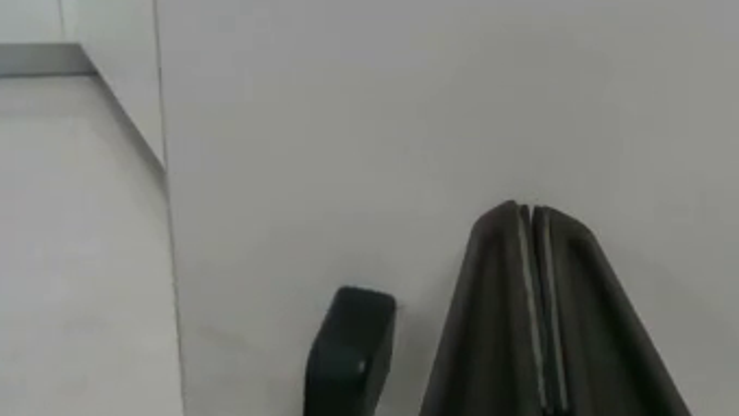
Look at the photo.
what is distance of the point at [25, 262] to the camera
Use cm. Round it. Somewhere near 145 cm.
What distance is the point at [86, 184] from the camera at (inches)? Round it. Its depth is about 70 in.
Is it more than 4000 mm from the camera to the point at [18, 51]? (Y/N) N.
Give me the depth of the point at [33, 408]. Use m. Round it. Maybe 1.09 m.
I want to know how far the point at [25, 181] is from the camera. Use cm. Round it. About 176 cm from the camera.
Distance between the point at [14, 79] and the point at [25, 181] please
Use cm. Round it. Best guess: 75 cm.
